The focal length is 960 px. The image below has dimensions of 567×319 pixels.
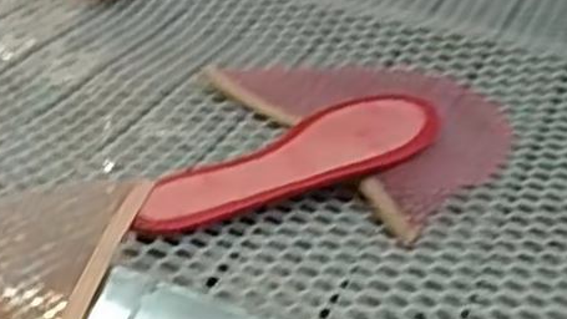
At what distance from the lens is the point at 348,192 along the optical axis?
59.5 cm

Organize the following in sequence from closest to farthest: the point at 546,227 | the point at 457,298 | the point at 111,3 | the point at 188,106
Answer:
the point at 457,298, the point at 546,227, the point at 188,106, the point at 111,3

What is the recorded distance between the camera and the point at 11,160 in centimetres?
61.7

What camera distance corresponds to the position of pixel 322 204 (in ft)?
1.924

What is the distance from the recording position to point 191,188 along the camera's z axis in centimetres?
58.5

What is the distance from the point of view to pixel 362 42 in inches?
30.88

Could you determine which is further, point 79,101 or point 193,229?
point 79,101

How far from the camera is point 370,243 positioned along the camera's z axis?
558mm

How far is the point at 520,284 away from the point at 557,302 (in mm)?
22

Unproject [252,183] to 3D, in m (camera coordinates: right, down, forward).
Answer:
(-0.019, 0.015, 0.593)

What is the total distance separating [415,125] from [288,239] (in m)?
0.139

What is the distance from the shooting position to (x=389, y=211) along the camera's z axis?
0.580 metres

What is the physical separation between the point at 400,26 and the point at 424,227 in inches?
10.77

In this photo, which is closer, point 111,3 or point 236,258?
point 236,258

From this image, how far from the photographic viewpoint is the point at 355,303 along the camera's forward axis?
0.511m

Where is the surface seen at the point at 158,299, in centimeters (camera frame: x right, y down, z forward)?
(-6.1, 6.8, 46.6)

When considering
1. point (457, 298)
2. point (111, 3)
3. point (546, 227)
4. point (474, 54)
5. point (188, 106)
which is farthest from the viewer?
point (111, 3)

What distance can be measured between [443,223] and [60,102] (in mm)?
300

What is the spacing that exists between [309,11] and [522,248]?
328mm

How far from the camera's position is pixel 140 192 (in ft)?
1.715

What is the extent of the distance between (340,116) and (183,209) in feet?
0.482

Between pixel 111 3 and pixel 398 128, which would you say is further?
pixel 111 3

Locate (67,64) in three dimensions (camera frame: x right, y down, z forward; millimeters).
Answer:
(-170, -75, 753)
